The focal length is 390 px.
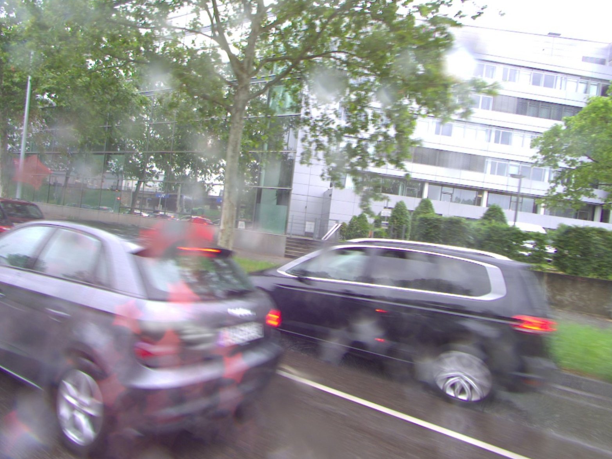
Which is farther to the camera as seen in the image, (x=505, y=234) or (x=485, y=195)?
(x=485, y=195)

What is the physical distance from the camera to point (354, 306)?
4.74m

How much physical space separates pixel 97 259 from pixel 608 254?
17.7 metres

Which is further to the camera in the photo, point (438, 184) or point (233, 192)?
point (438, 184)

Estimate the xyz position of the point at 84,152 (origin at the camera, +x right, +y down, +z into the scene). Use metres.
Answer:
(-11.18, -3.75, 19.36)

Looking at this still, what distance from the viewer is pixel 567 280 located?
48.3ft

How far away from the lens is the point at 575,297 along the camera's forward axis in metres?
14.6

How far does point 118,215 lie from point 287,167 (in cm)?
1424

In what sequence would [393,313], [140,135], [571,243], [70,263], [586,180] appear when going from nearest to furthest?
1. [70,263]
2. [393,313]
3. [571,243]
4. [586,180]
5. [140,135]

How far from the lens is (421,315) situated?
14.3 feet

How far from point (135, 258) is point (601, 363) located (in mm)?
7161

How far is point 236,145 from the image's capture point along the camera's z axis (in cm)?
1144

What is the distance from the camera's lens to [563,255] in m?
15.1

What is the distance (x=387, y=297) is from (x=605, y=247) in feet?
47.5

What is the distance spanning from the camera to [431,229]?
684 inches

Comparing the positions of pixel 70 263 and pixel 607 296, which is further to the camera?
pixel 607 296

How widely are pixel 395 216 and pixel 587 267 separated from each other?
30.3ft

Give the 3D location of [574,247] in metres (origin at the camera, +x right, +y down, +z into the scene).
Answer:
(10.24, 0.69, 15.02)

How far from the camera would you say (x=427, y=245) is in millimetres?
17541

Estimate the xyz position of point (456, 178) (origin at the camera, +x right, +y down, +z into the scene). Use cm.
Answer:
(1792, -589, 4693)

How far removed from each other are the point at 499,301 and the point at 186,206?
73.4 feet

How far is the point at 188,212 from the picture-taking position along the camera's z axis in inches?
987

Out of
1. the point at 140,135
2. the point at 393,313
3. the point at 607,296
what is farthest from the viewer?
the point at 140,135
